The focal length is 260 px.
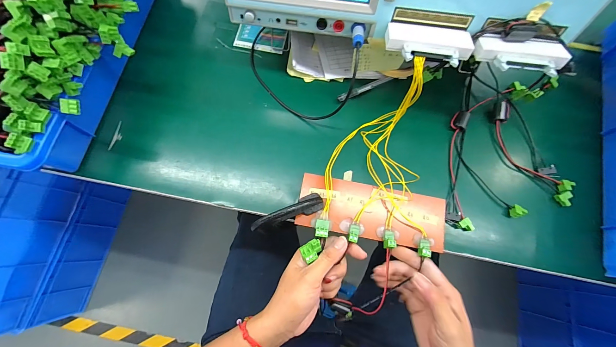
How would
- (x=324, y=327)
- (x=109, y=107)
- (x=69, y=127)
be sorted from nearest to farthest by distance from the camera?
(x=69, y=127)
(x=109, y=107)
(x=324, y=327)

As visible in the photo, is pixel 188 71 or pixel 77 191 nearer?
pixel 188 71

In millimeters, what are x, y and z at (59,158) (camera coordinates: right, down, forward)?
(-329, -19, 345)

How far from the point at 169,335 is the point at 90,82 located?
970 millimetres

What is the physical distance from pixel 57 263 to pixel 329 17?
3.540ft

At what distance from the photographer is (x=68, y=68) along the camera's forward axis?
1.000 ft

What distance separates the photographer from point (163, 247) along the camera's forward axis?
3.423ft

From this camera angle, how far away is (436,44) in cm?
30.4

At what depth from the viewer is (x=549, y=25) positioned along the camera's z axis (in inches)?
11.47

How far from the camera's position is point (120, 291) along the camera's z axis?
1012 mm

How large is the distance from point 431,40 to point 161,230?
111.0cm

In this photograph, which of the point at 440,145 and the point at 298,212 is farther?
the point at 440,145

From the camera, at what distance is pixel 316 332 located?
43.9cm

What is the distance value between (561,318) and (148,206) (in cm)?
152.6

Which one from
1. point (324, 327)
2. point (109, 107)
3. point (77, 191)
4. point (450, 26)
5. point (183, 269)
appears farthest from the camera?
point (183, 269)

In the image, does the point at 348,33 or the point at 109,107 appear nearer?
the point at 348,33

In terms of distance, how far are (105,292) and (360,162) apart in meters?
1.158

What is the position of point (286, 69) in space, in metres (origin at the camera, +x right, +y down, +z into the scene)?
(-0.034, -0.166, 0.417)

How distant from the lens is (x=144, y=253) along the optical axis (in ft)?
3.421

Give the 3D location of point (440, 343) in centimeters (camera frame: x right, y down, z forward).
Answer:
(14.5, 18.6, 28.6)

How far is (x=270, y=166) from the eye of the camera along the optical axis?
38.0 cm

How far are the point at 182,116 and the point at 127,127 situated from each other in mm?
82

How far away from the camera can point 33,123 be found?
29.2cm
